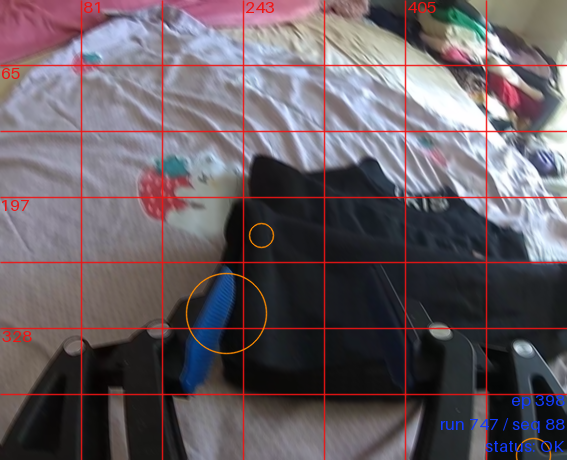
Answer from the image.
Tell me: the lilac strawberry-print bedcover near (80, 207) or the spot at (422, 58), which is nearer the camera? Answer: lilac strawberry-print bedcover near (80, 207)
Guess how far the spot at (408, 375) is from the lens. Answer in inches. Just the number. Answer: 2.5
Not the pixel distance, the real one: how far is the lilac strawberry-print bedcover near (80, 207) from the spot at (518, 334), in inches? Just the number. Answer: 15.6
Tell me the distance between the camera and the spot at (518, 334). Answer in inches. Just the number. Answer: 7.8
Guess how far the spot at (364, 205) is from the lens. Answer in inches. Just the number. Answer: 10.6
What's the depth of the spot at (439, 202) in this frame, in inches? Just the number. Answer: 12.9
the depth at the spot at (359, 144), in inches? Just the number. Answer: 14.5
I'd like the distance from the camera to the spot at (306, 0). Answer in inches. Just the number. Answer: 31.6
